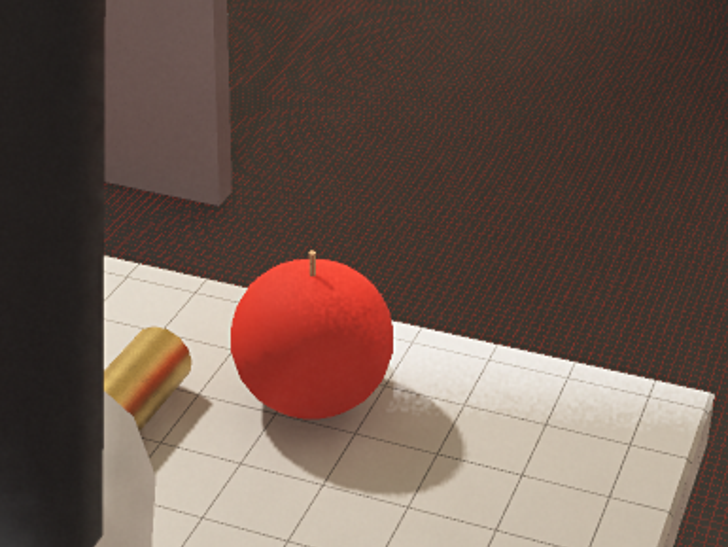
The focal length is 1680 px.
How far does the camera sit from pixel (25, 36)?
Answer: Maybe 30.9 centimeters.
Is the camera closer to pixel (118, 470) than to pixel (57, 93)? Return a boolean.
Answer: false
Distance between pixel (2, 169) and pixel (341, 86) please
Answer: It comes to 242.3 centimeters.
Compute the depth of pixel (615, 332) in camera coordinates.
Answer: Pixel (615, 332) sits about 213.7 centimeters away.
Tell me the distance from the viewpoint to pixel (341, 86).
Answer: Approximately 272.5 centimeters.
What's the straight distance from pixel (615, 332) over to pixel (118, 470)?
Answer: They're about 174.7 centimeters apart.
Depth of pixel (479, 532) from the viewer?
Answer: I'd estimate 61.8 centimeters.
